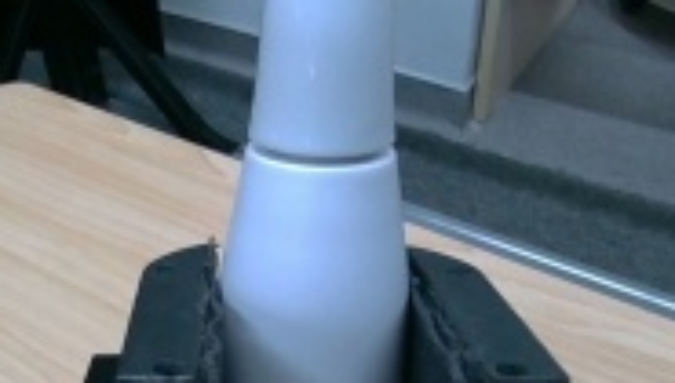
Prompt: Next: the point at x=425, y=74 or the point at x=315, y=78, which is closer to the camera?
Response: point at x=315, y=78

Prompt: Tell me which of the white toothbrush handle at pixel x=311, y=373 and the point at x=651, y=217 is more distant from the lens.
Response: point at x=651, y=217

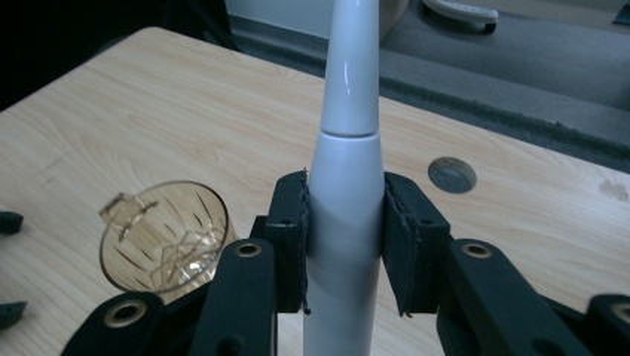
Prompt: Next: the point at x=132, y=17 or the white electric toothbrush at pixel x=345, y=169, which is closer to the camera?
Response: white electric toothbrush at pixel x=345, y=169

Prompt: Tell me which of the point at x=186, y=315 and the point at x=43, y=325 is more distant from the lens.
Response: point at x=43, y=325

